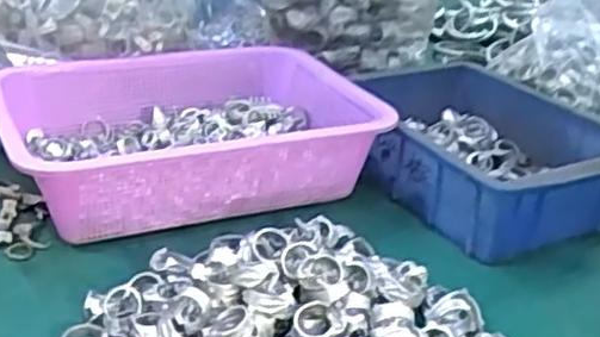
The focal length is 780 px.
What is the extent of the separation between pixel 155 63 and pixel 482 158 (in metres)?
0.315

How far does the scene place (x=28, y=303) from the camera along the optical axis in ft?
1.634

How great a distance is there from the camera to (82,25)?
71.7cm

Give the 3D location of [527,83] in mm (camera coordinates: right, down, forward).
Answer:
(214, -80, 740)

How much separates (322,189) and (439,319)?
0.187 meters

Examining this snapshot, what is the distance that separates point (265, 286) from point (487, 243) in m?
0.206

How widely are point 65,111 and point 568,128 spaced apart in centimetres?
45.0

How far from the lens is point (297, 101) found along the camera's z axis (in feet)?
2.419

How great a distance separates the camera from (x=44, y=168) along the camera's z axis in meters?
0.511

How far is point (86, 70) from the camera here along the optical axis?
0.707m

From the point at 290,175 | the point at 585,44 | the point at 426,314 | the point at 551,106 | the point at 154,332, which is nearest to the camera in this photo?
the point at 154,332

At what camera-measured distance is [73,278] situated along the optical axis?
20.81 inches

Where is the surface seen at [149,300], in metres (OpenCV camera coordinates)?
(-0.092, 0.081, 0.473)

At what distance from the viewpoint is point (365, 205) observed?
666 mm

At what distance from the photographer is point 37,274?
53.4 cm

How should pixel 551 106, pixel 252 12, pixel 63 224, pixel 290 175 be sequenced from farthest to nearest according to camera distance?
pixel 252 12 → pixel 551 106 → pixel 290 175 → pixel 63 224

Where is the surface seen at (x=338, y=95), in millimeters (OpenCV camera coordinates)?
(34, -65, 700)

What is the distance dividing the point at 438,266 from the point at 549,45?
31.4 cm

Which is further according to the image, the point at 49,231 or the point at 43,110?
the point at 43,110

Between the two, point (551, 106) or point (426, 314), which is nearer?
point (426, 314)

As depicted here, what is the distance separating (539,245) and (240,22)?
0.512 m

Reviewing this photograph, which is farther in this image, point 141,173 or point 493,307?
point 141,173

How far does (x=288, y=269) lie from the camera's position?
0.472m
